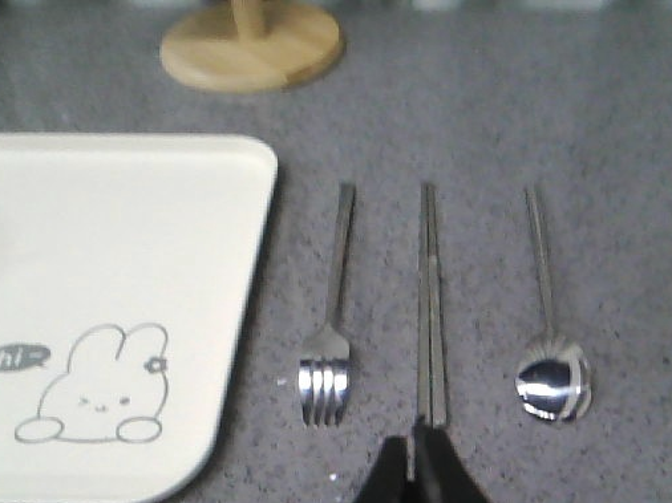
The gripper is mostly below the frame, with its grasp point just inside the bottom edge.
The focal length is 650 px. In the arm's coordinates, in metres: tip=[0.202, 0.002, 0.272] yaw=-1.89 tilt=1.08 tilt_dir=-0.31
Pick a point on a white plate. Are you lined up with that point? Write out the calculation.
White plate: at (122, 238)
Going straight down, the gripper lands: below the picture
Gap right in the picture ≈ -0.177 m
Gap up in the picture ≈ 0.239 m
Picture right, in the arm's axes = (cos(yaw), sin(yaw)) = (cos(-1.89), sin(-1.89)) = (-0.314, -0.949)
Picture up, in the arm's axes = (-sin(yaw), cos(yaw)) = (0.949, -0.314)
Move = gap right × picture right + gap up × picture up = -0.177 × (-0.314, -0.949) + 0.239 × (0.949, -0.314) = (0.282, 0.093) m
Target = tip + move = (0.202, 0.002) + (0.282, 0.093) = (0.484, 0.095) m
Length of the move = √(0.282² + 0.093²) = 0.297 m
Lined up (within 0.02 m)? 0.297 ≥ 0.02, so no
